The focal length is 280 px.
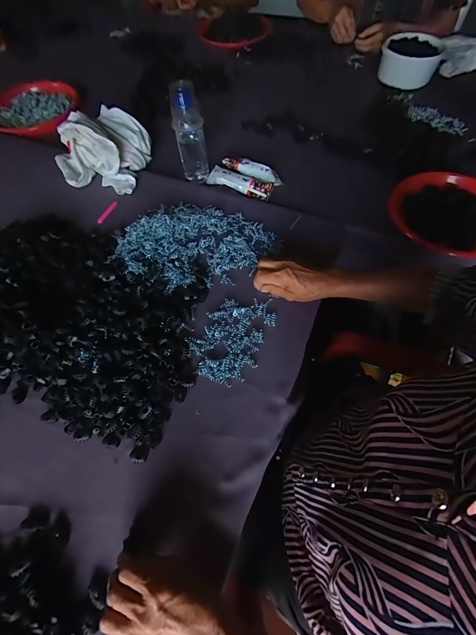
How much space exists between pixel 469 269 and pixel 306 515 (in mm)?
372

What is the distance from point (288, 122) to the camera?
0.74m

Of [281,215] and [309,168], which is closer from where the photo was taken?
[281,215]

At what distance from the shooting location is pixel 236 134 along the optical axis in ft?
2.68

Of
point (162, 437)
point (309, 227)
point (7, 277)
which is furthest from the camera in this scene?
point (309, 227)

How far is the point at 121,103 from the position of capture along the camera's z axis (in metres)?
1.42

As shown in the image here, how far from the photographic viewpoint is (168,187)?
0.64 m

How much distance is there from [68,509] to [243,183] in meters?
0.64

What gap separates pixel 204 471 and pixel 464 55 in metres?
1.24

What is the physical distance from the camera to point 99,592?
31.9cm

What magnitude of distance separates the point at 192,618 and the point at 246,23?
1.43 m

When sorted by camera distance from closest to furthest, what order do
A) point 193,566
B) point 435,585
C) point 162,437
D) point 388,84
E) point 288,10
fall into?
point 435,585 < point 193,566 < point 162,437 < point 388,84 < point 288,10

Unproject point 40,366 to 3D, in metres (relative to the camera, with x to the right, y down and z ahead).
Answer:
(-0.299, 0.075, 0.431)

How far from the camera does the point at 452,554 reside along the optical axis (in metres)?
0.16

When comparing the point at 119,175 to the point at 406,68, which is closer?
the point at 119,175

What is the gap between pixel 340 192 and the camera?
75.6 cm

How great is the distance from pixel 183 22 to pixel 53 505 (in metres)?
1.42

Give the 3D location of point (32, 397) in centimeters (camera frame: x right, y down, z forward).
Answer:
(-30.8, 11.9, 42.6)

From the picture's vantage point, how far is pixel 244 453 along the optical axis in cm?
38.5

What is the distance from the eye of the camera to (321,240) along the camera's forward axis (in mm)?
584

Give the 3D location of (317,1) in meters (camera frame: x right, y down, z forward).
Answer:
(0.316, -1.253, 1.131)

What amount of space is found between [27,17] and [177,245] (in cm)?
141.0

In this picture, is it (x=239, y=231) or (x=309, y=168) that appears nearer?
(x=239, y=231)
